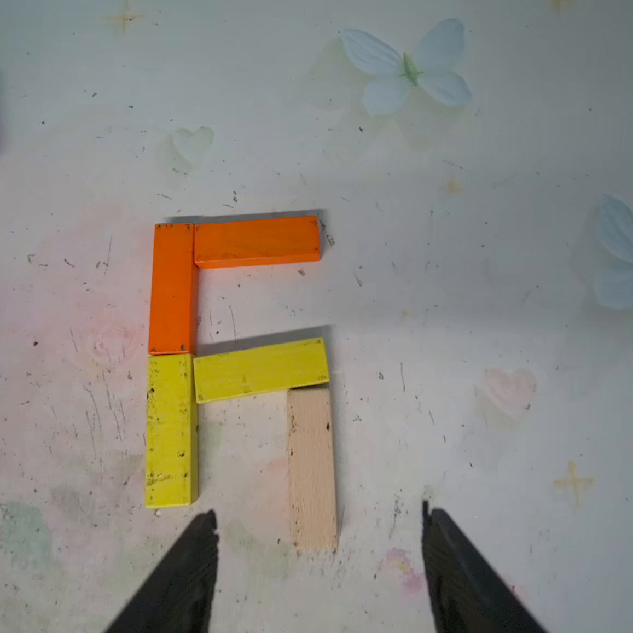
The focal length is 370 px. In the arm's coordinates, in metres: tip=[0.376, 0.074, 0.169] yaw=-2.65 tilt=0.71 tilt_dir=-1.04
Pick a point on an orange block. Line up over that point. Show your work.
Orange block: pixel (278, 239)
Spot straight below the gripper: (320, 462)
Offset right in the picture ≈ -0.030 m
Offset up in the picture ≈ 0.142 m
Picture right, in the arm's axes = (cos(yaw), sin(yaw)) = (cos(-2.65), sin(-2.65)) = (-0.882, -0.472)
Picture up, in the arm's axes = (-sin(yaw), cos(yaw)) = (0.472, -0.882)
Move = offset right * picture right + offset up * picture up = -0.030 * (-0.882, -0.472) + 0.142 * (0.472, -0.882) = (0.093, -0.111) m
Goal = tip + move = (0.376, 0.074) + (0.093, -0.111) = (0.469, -0.037) m
Distance to move = sqrt(0.093^2 + (-0.111)^2) = 0.145 m
Lined up to begin with (within 0.02 m)? 0.145 >= 0.02, so no
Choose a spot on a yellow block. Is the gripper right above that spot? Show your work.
Yellow block: pixel (278, 367)
Spot straight below the gripper: (320, 462)
Offset right in the picture ≈ -0.028 m
Offset up in the picture ≈ 0.056 m
Picture right, in the arm's axes = (cos(yaw), sin(yaw)) = (cos(-2.65), sin(-2.65)) = (-0.882, -0.472)
Picture up, in the arm's axes = (-sin(yaw), cos(yaw)) = (0.472, -0.882)
Move = offset right * picture right + offset up * picture up = -0.028 * (-0.882, -0.472) + 0.056 * (0.472, -0.882) = (0.051, -0.036) m
Goal = tip + move = (0.376, 0.074) + (0.051, -0.036) = (0.427, 0.038) m
Distance to move = sqrt(0.051^2 + (-0.036)^2) = 0.062 m
Lined up (within 0.02 m)? 0.062 >= 0.02, so no
